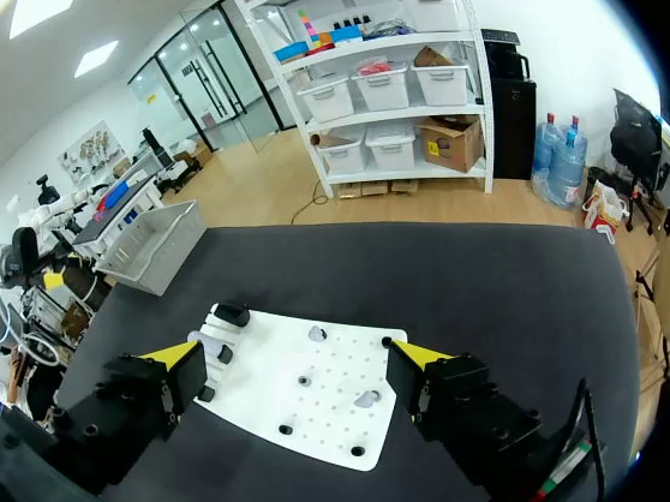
depth from camera for the point at <429, 241>
In centimetres, please. Just the number. Answer: 35.2
Camera-wise, the point at <129, 217> or the point at <292, 430>, which is closer? Answer: point at <292, 430>
500 centimetres — is the point at <244, 157> closer than that to the camera? Reply YES or NO. Answer: YES.
Depth reading at the point at <359, 85>? In centimetres, please. Just the number. Answer: 115.4
what depth is the point at <406, 153> at
In centimetres, please. Just the number. Answer: 144.5
Depth estimate for the point at <159, 407>, please. In centimetres, please. Just the number. Answer: 5.6
Please estimate how far the point at <406, 153> lies from the point at <159, 407>. In centimetres, please. Just the number. Answer: 161.5
